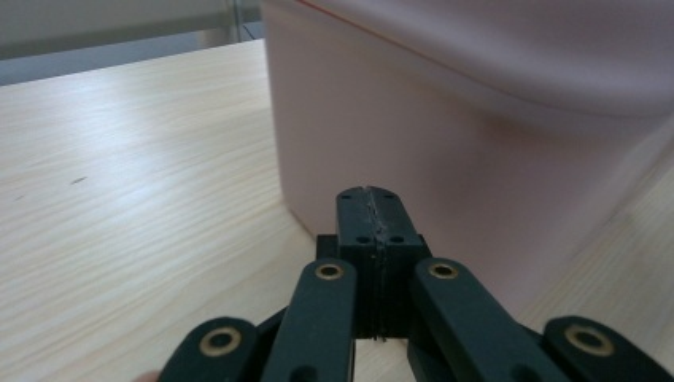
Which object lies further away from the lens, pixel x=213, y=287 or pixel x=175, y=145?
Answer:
pixel x=175, y=145
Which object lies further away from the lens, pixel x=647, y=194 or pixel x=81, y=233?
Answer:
pixel x=647, y=194
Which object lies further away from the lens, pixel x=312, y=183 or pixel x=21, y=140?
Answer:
pixel x=21, y=140
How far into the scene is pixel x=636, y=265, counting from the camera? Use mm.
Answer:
204
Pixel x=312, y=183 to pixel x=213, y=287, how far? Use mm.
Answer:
75
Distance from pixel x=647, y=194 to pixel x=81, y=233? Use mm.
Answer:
389
